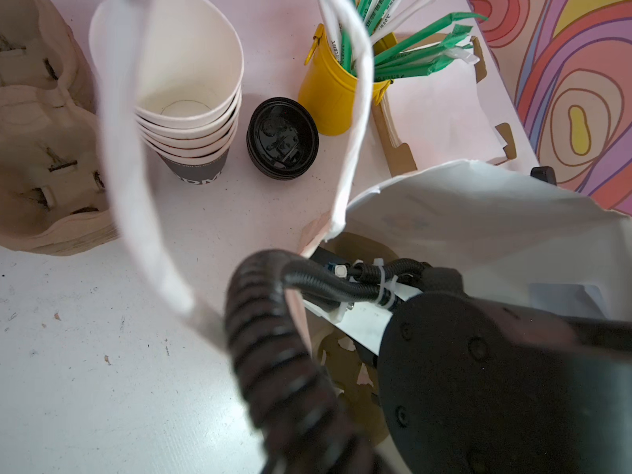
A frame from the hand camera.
far object the surface at column 16, row 371 vs the surface at column 456, row 100 = the surface at column 456, row 100
far object the surface at column 191, row 121 vs the surface at column 2, row 373 = the surface at column 2, row 373
the surface at column 286, row 106 camera range = 33.6 cm
sensor-to-surface at column 174, row 341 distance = 29.4 cm
camera depth of the surface at column 230, row 394 = 30.8 cm
